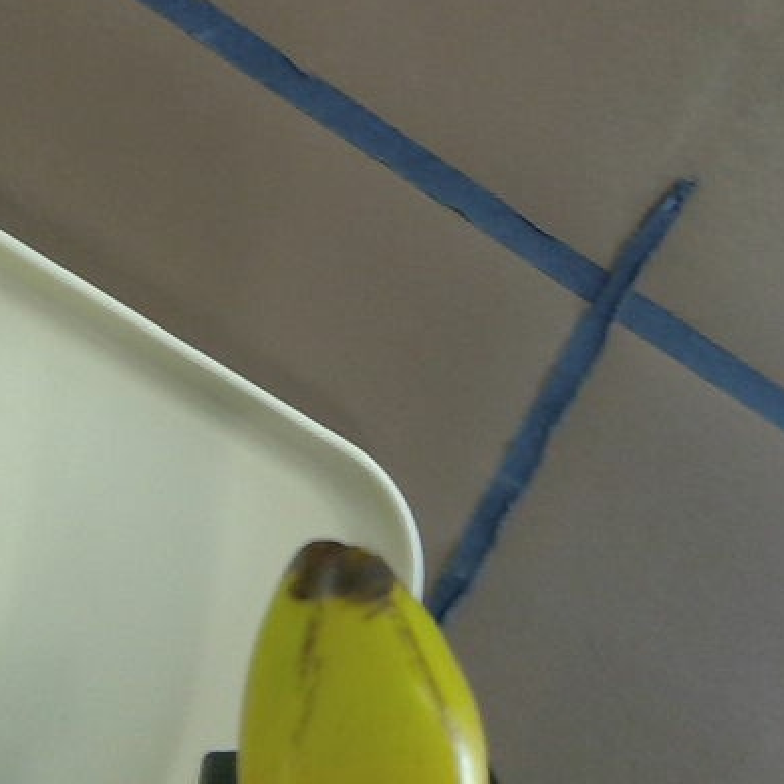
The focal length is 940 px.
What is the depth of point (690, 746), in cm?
25.3
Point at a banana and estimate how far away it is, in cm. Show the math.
Pixel: (357, 698)
Edge pixels: (250, 663), (456, 663)
Size in the image = 456 - 250 = 206 px
Actual size ≈ 3.1 cm
Depth = focal length * actual size / size in the image = 940 * 3.1 / 206 = 14.1 cm
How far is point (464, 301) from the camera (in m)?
0.246
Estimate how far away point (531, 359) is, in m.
0.248
